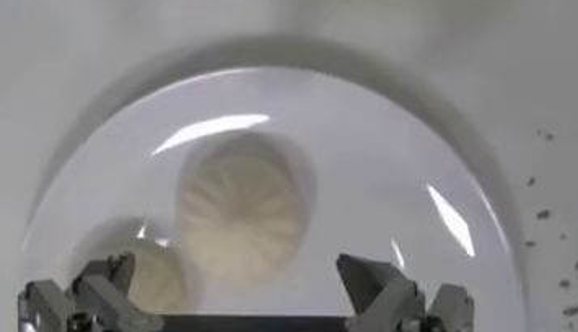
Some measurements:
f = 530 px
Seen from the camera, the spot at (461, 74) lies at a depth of 35.9 centimetres.
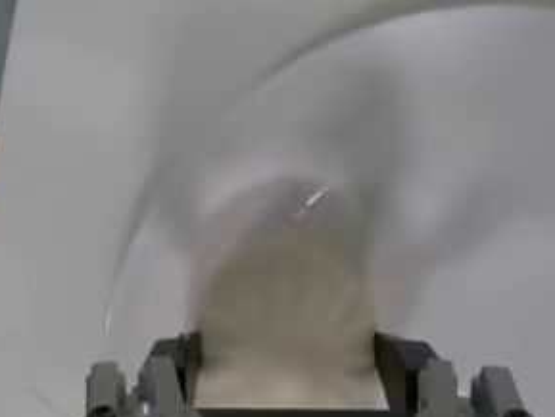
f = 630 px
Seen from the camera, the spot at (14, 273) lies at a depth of 28.1 centimetres.
